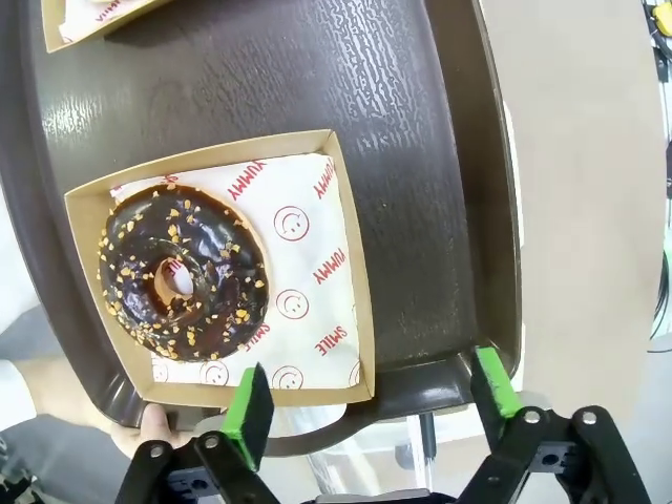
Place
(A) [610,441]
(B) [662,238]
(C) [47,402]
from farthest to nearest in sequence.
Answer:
(B) [662,238]
(C) [47,402]
(A) [610,441]

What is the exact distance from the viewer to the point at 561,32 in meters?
0.32

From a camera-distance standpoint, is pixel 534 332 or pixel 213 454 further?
pixel 534 332

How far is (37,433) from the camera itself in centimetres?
217.4

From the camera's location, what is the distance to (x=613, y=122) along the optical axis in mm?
349

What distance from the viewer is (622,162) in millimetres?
364

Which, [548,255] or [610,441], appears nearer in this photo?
[610,441]

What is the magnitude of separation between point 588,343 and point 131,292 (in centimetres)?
55.4

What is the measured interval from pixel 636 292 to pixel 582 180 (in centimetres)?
20.1

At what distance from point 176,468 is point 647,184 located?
552 mm

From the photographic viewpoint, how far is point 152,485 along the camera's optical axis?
75 mm

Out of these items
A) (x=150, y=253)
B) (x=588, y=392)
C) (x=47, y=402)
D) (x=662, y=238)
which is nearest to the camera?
(x=150, y=253)

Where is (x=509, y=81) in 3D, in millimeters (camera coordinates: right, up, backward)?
(189, 190, -350)

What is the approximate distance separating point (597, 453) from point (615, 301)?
1.580ft

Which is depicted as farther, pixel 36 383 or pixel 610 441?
pixel 36 383

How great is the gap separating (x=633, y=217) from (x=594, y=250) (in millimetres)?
75

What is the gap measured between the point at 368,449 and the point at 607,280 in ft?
1.37

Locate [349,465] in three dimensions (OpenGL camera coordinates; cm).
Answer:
(2.4, -33.0, -54.2)

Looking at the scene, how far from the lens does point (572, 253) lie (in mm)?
410

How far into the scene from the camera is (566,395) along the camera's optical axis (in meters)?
0.48

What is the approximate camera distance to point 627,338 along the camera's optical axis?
1.461 ft

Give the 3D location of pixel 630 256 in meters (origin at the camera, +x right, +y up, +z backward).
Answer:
(0.399, 0.001, -0.403)

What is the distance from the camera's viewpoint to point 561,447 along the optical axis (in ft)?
0.27
